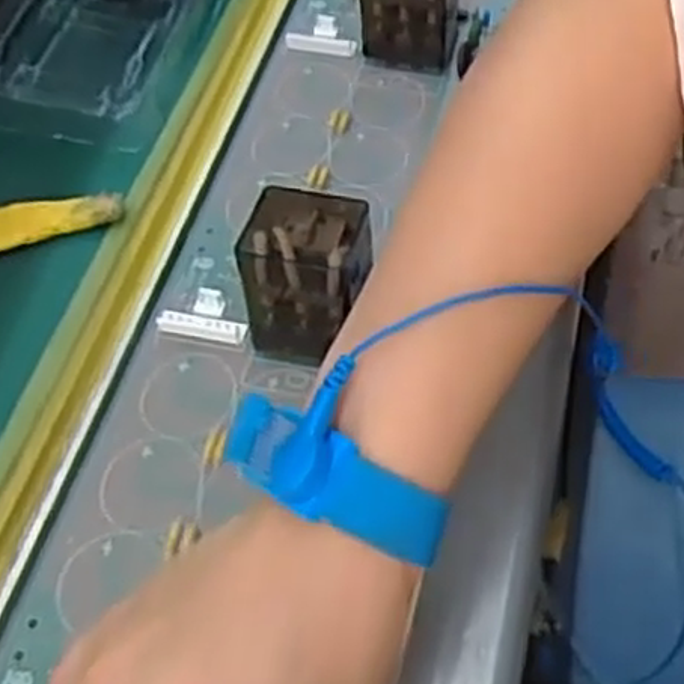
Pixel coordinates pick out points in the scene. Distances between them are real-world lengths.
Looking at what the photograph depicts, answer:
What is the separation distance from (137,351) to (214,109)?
0.406ft

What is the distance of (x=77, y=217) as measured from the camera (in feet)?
1.456

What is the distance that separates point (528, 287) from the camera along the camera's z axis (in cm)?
30.1

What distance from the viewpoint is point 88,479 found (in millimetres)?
409

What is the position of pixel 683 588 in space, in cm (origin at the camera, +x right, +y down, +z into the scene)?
(16.9, 12.1, 50.7)

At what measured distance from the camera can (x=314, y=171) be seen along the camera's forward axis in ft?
1.534

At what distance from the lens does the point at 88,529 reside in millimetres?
398

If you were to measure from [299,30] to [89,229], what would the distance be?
15.2 cm

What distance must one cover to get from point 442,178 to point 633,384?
12.27 inches

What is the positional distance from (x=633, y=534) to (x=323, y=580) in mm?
285

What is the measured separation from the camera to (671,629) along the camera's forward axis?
510mm

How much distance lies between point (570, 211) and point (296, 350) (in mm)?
139

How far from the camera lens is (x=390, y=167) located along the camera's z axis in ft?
1.512

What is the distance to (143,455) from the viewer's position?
1.345ft

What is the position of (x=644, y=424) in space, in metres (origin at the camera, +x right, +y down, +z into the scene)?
(0.163, 0.045, 0.544)

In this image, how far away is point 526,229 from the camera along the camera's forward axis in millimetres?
313

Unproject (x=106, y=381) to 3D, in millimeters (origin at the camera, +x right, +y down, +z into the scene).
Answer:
(-89, 13, 425)

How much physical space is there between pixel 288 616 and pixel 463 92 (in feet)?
0.537
